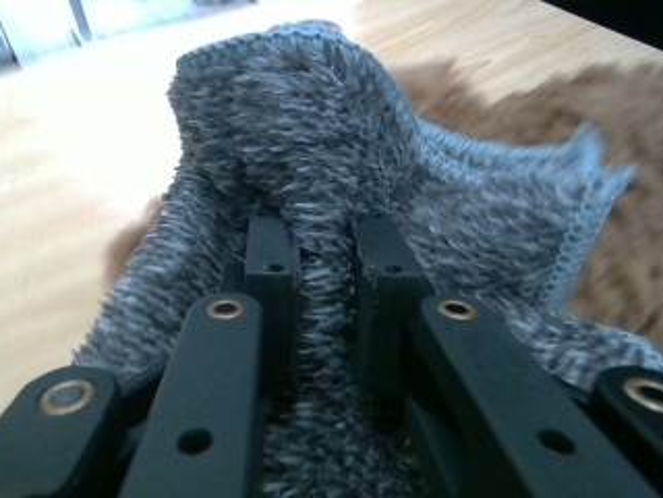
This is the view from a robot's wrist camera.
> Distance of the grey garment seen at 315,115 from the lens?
roughly 4.0 inches
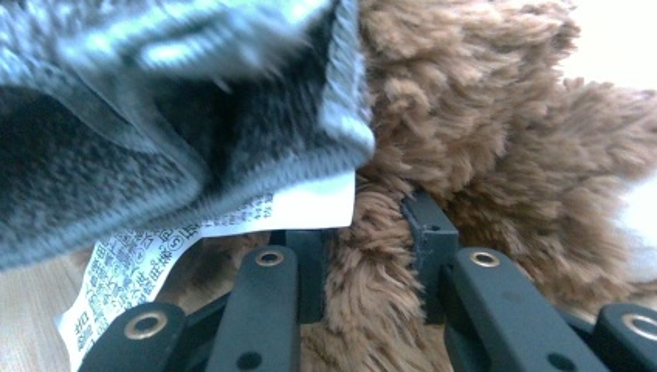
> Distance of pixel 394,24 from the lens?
roughly 3.2 inches
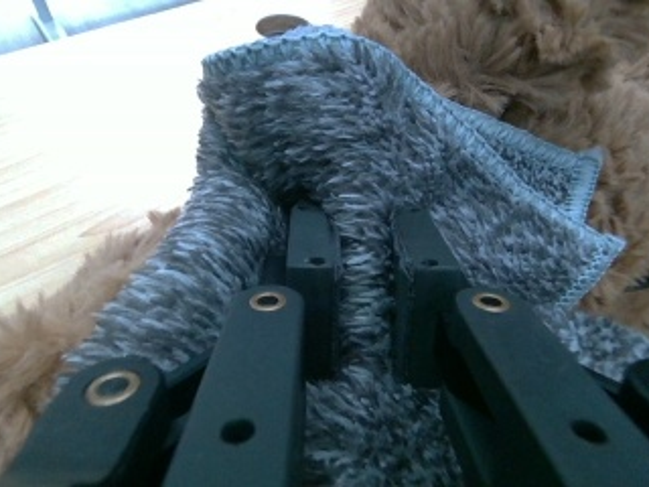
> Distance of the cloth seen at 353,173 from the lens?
roughly 4.0 inches
